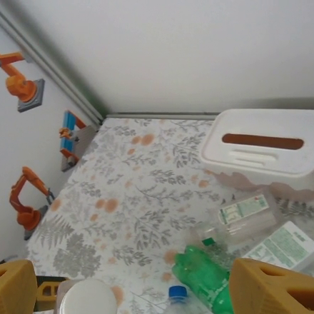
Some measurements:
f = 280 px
**Question:** Is 20 cm more than the distance from the fingertips to the white tissue box at 267,146?
**Answer:** No

